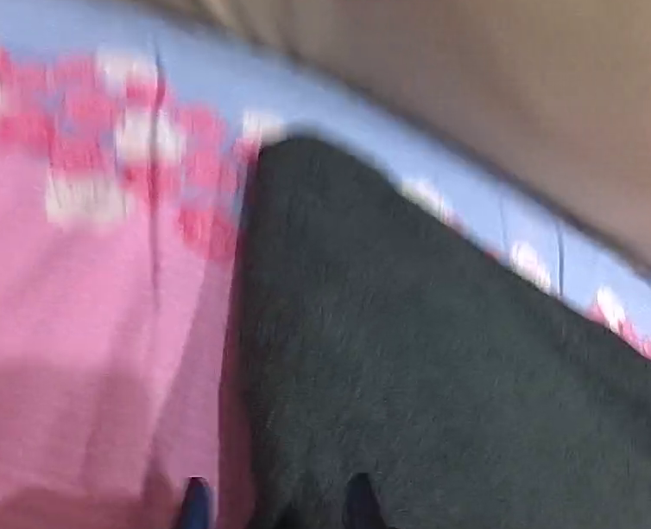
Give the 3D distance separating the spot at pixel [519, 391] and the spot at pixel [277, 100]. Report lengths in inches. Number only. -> 8.6
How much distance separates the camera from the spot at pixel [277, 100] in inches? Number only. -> 12.8
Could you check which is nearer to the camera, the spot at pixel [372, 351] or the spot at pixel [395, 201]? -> spot at pixel [372, 351]
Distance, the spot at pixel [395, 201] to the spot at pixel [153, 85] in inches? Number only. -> 5.7
